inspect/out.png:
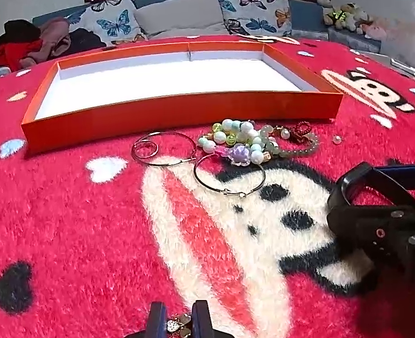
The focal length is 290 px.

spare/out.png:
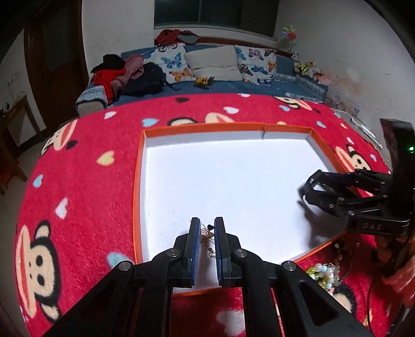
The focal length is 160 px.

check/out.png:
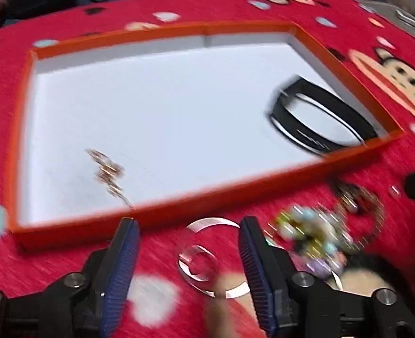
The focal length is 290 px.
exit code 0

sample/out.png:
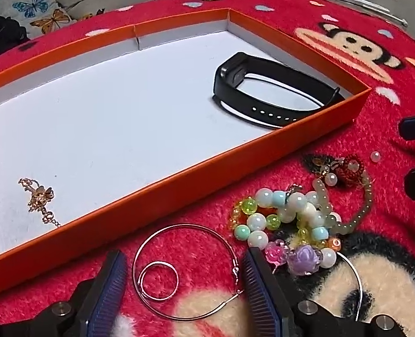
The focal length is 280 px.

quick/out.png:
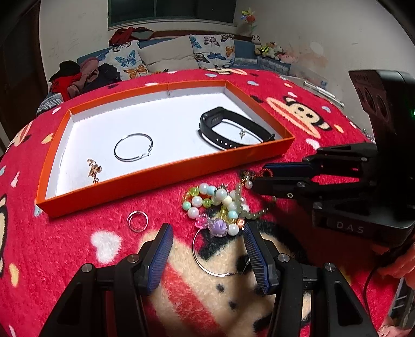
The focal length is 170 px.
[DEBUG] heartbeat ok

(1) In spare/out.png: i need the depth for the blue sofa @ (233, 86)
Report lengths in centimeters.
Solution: approx. 128.1 centimetres
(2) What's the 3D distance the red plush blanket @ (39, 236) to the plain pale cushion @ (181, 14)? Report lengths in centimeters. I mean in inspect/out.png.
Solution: approx. 187.2 centimetres
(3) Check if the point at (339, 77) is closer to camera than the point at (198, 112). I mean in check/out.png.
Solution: no
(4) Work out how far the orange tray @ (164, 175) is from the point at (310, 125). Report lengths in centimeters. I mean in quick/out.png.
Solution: approx. 30.9 centimetres
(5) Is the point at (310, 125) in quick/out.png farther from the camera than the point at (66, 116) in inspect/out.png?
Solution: yes
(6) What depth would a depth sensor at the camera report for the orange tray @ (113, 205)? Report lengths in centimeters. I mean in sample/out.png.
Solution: approx. 10.4 centimetres
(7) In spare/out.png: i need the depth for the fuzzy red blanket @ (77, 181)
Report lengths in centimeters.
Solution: approx. 17.3 centimetres
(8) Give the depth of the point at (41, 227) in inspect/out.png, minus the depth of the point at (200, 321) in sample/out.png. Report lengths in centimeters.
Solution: 5.0 centimetres
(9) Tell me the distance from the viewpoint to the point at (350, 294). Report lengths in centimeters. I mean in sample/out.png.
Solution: approx. 11.1 centimetres
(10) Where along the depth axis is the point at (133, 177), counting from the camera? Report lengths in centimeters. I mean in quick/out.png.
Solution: approx. 12.5 centimetres
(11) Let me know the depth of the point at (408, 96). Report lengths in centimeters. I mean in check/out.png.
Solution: approx. 30.8 centimetres
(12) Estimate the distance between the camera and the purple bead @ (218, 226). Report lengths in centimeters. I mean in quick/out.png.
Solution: approx. 12.3 centimetres
